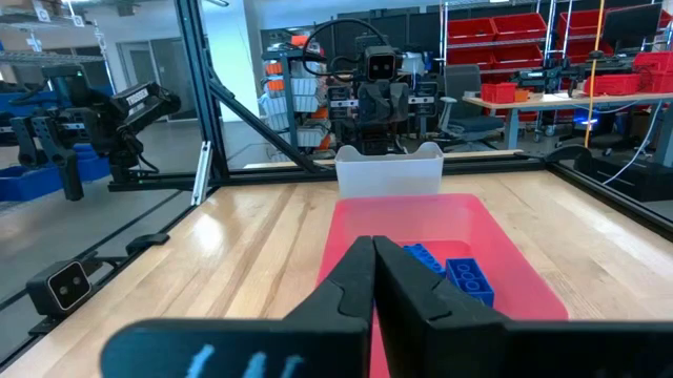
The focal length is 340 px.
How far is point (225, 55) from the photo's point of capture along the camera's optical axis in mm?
4725

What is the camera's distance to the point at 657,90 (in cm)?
216.6

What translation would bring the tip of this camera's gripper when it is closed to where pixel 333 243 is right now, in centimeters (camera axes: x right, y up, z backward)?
(-1.5, -4.1, -28.1)

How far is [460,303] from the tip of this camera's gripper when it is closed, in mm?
48

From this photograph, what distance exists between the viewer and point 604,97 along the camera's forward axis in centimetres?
224.4

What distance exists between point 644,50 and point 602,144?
99.7 centimetres

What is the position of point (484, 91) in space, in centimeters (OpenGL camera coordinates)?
(106.7, 72.2, -247.5)

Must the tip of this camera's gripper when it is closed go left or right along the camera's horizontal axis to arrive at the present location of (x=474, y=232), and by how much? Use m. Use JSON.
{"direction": "right", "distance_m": 0.161}

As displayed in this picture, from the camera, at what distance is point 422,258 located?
1.265ft

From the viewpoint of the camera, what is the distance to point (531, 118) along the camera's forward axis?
3857mm

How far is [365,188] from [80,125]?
610 millimetres

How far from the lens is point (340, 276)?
0.247 feet

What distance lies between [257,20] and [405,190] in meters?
4.84

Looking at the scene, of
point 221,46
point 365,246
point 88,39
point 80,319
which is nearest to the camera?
point 365,246

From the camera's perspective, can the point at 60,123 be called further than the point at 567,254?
Yes

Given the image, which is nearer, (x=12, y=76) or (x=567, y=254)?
(x=567, y=254)

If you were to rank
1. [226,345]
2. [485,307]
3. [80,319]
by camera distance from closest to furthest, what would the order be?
1. [226,345]
2. [485,307]
3. [80,319]

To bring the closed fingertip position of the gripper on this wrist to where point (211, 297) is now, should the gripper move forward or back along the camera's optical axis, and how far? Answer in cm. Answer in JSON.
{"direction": "forward", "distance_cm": 27.6}

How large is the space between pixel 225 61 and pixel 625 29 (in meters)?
4.70

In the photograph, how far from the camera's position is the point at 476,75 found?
3.31 meters

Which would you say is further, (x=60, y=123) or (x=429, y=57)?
(x=429, y=57)

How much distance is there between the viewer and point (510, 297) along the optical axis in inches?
12.40

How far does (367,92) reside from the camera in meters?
0.53

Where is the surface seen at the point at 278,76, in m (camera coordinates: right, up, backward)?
(-0.497, 0.954, -2.830)

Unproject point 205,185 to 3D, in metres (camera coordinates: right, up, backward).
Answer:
(-0.274, 0.011, -0.705)

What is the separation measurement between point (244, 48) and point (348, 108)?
469.7cm

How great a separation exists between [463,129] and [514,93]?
1.22 metres
